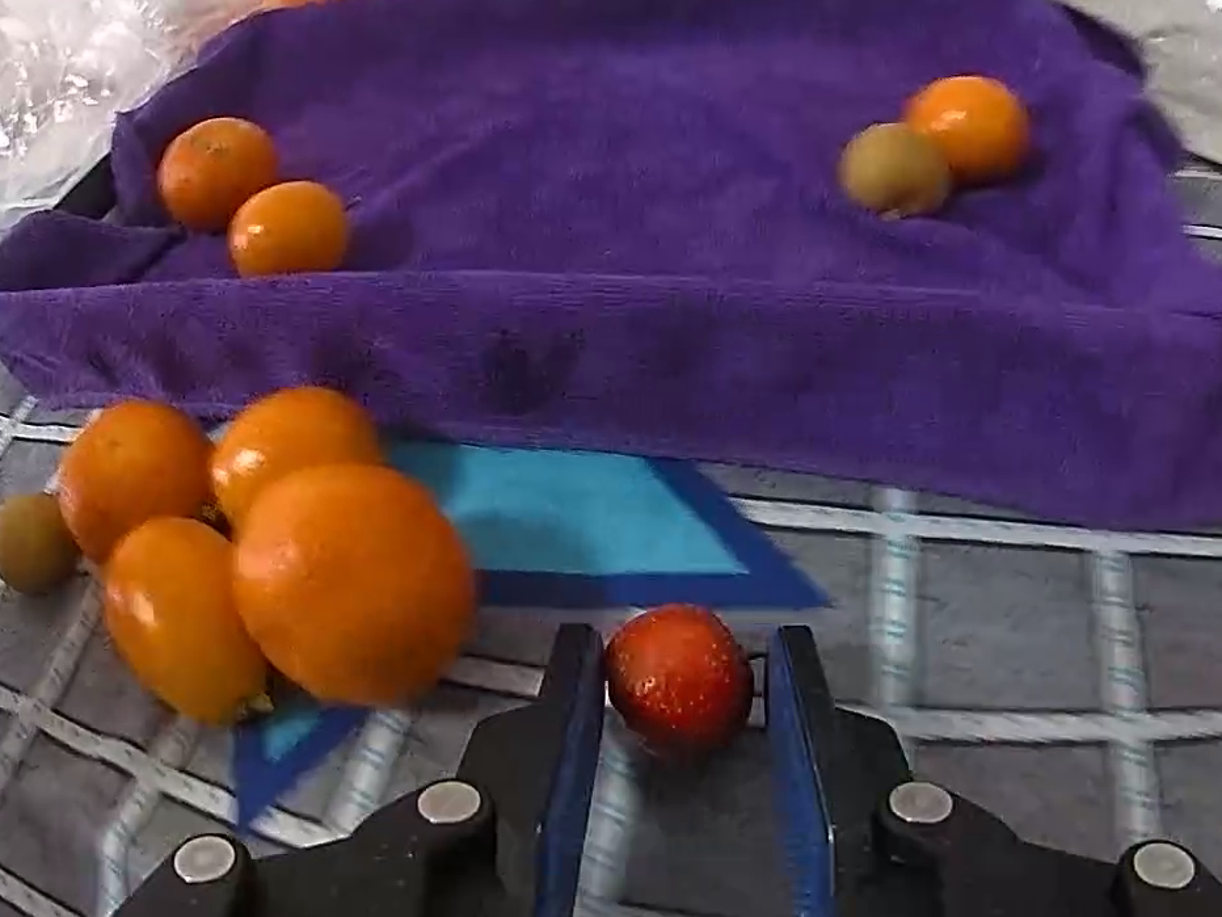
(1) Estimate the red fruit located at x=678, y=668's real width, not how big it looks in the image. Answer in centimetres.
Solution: 1.9 cm
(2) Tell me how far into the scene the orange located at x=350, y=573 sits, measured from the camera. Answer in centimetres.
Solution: 11.3 cm
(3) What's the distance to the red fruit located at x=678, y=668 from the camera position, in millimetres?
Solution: 107 mm
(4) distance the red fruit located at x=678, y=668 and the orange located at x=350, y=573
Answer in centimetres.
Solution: 5.0 cm
